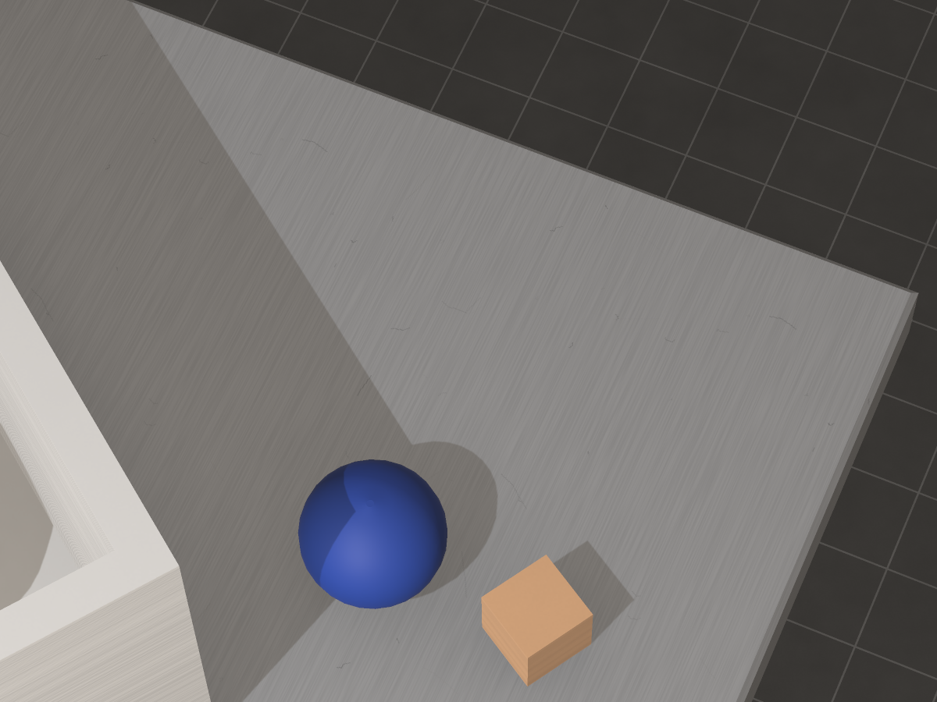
Less than 500 mm from the camera: is that where the block seen at (536, 620) is?
=> No.
How far apart, point to point, are the ball seen at (372, 533) and the block seen at (536, 620)?
=> Approximately 53 mm.
How far away from the viewer does the spot at (26, 336) sit?
=> Approximately 848 mm.
Say the depth of the ball seen at (372, 533).
=> The depth is 907 mm.
